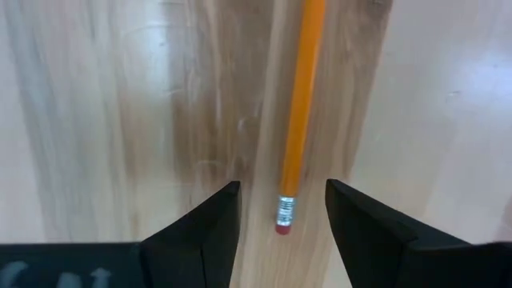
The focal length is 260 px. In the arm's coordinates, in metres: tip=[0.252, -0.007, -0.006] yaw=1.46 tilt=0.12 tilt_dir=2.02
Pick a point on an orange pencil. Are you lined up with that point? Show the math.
Orange pencil: at (298, 137)
Where the gripper would land: (280, 187)
Offset right in the picture ≈ 0.007 m
Offset up in the picture ≈ 0.023 m
Picture right, in the arm's axes = (cos(yaw), sin(yaw)) = (cos(1.46), sin(1.46)) = (0.111, 0.994)
Picture up, in the arm's axes = (-sin(yaw), cos(yaw)) = (-0.994, 0.111)
Move = offset right × picture right + offset up × picture up = 0.007 × (0.111, 0.994) + 0.023 × (-0.994, 0.111) = (-0.022, 0.010) m
Goal = tip + move = (0.252, -0.007) + (-0.022, 0.010) = (0.230, 0.003) m
Length of the move = √((-0.022)² + 0.010²) = 0.024 m
Lined up (within 0.02 m)? 0.024 ≥ 0.02, so no
